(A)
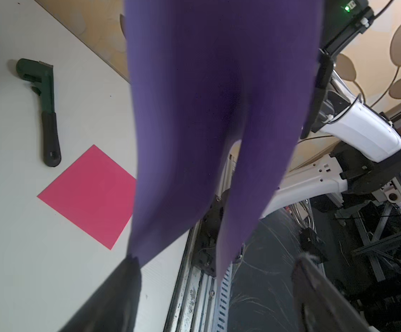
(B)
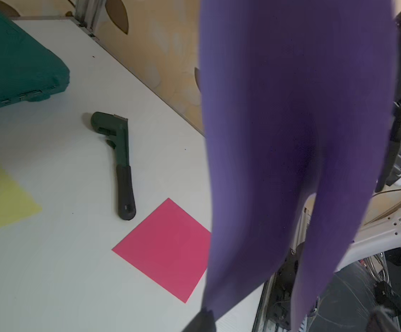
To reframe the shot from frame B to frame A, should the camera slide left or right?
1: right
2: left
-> 1
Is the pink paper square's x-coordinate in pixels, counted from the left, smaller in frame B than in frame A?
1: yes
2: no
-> 2
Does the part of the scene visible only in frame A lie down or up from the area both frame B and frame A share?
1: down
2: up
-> 1
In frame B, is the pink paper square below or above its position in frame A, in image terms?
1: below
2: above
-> 1
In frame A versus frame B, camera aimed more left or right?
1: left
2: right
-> 2
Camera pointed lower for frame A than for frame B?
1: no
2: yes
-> 2
